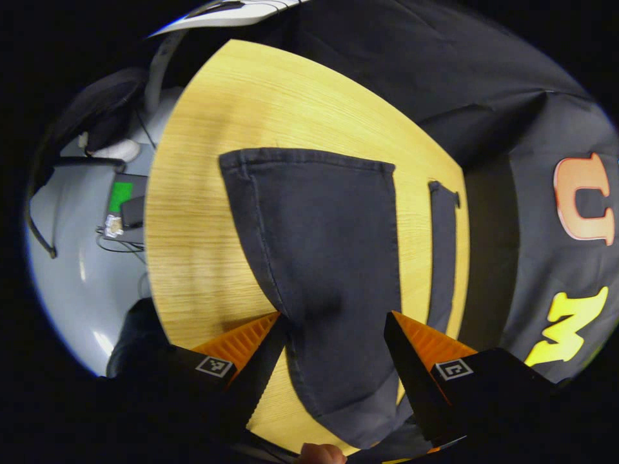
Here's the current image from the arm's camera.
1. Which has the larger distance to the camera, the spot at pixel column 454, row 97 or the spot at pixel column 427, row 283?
The spot at pixel column 454, row 97
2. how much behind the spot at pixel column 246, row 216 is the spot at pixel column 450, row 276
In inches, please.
9.4 in
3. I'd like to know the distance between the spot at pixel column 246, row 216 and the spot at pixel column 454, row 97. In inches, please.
29.7 in
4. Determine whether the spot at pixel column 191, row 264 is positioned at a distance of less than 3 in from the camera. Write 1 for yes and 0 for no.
0
